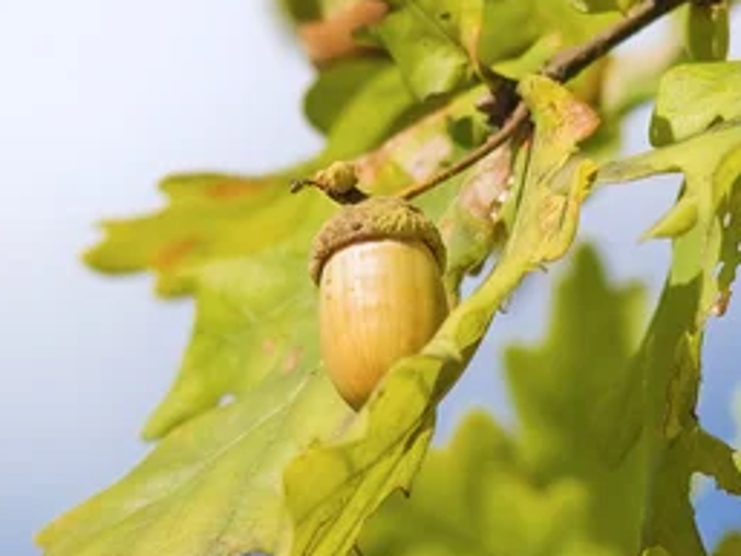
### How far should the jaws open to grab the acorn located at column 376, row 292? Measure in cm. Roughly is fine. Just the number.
2

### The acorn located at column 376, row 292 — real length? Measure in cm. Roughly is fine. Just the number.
3

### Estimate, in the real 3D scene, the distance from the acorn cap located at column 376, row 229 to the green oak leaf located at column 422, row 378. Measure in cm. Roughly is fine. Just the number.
5

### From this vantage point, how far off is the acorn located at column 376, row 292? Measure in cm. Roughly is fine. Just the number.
43

